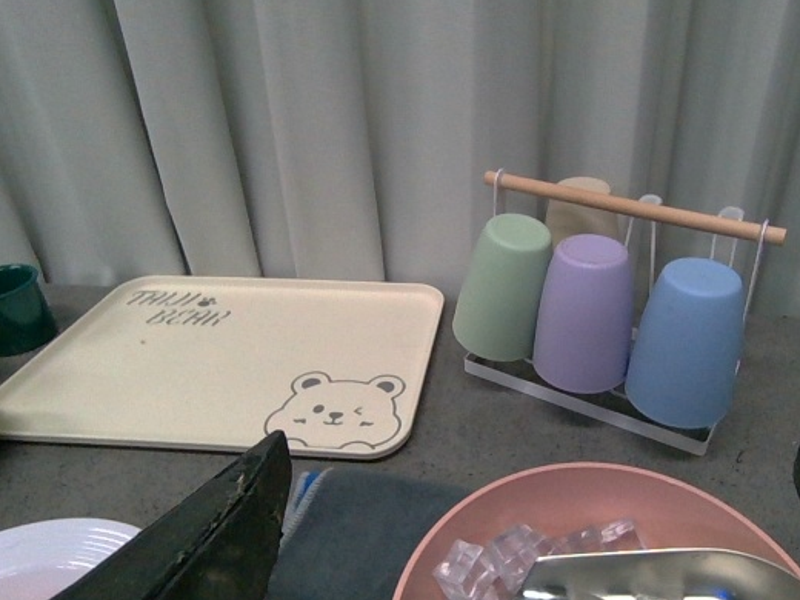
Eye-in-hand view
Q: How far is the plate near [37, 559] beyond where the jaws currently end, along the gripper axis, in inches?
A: 6.9 in
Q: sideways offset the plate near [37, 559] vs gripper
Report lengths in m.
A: 0.289 m to the left
